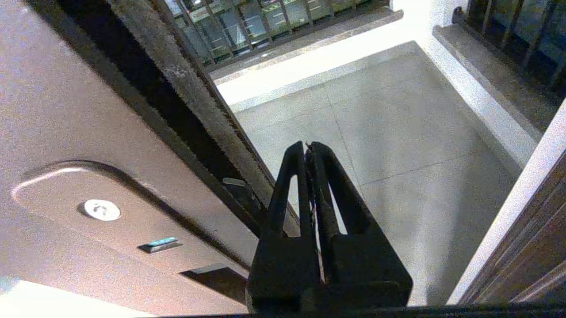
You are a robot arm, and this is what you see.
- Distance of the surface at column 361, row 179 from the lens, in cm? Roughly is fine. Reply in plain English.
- The surface at column 361, row 179 lies at roughly 140 centimeters from the camera.
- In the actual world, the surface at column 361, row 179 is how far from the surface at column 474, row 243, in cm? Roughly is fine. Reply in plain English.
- The distance of the surface at column 361, row 179 from the surface at column 474, row 243 is about 52 centimeters.
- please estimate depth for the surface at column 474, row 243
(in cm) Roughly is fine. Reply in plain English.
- Relative to the camera, the surface at column 474, row 243 sits at a depth of 108 centimeters.
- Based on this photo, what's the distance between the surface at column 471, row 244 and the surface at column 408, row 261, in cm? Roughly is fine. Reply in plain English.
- The actual distance between the surface at column 471, row 244 and the surface at column 408, row 261 is close to 24 centimeters.
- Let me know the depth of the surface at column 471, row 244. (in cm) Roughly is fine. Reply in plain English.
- The depth of the surface at column 471, row 244 is 108 centimeters.
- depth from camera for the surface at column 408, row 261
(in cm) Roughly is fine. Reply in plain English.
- The range from the camera to the surface at column 408, row 261 is 112 centimeters.
